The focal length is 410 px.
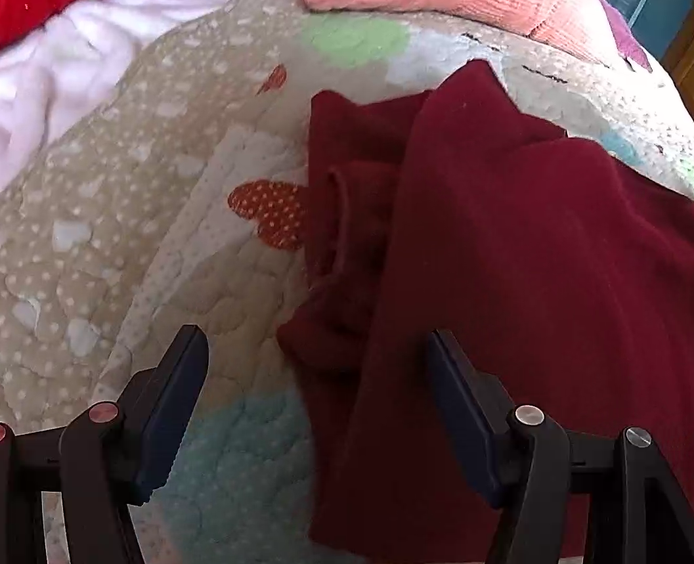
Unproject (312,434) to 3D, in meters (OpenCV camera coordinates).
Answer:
(-0.012, 0.054, 0.137)

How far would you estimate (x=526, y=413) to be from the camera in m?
0.08

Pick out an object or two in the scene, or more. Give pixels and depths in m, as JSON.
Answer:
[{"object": "dark red knit garment", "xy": [569, 269], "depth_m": 0.171}, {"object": "quilted bed cover", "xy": [70, 216], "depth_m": 0.146}]

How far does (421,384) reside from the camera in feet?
0.40

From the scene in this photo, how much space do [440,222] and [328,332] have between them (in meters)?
0.06

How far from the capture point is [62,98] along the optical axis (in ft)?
0.61

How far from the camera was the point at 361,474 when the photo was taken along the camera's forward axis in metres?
0.11

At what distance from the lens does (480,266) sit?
151 millimetres

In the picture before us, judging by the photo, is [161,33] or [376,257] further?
[161,33]

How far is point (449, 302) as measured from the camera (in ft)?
0.46

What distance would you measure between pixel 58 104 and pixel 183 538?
9.48 inches

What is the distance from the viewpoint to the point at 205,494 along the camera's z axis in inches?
4.59

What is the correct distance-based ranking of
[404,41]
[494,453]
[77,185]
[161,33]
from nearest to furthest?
[494,453] → [77,185] → [161,33] → [404,41]

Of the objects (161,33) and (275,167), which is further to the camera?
(161,33)

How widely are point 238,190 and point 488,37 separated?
311 millimetres

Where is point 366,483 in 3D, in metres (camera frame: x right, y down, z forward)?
(0.007, 0.061, 0.111)

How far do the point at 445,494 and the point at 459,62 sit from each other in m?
0.30

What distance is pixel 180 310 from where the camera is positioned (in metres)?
0.15
